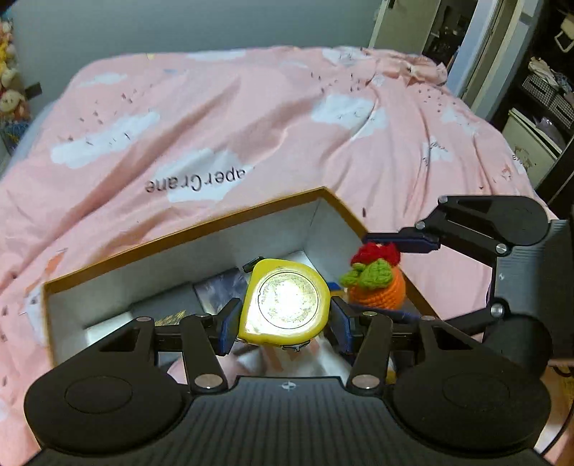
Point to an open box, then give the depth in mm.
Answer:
(188, 233), 220 mm

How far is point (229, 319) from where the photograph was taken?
0.377ft

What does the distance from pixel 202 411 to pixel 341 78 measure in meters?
0.77

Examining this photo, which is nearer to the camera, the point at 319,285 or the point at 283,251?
the point at 319,285

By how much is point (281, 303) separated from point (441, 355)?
87 millimetres

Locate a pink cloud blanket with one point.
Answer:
(215, 118)

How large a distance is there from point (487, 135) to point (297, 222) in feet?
2.66

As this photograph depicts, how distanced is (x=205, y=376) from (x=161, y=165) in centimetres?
37.3

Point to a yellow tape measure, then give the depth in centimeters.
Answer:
(285, 305), 13.7 centimeters

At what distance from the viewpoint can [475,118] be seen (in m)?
0.77

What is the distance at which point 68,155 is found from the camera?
0.33 meters

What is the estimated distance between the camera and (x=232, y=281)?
28.9cm

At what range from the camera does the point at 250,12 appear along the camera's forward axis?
1188 mm

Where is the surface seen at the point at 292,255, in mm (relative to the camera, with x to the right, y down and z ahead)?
(6, 20, 350)

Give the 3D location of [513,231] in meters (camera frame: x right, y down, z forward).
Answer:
(0.136, -0.005, 0.120)

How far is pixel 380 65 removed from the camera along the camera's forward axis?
783 millimetres

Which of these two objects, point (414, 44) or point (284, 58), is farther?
point (414, 44)

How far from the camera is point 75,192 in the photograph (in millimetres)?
293

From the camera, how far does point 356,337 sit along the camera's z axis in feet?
0.34

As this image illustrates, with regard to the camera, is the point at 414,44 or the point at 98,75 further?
the point at 414,44
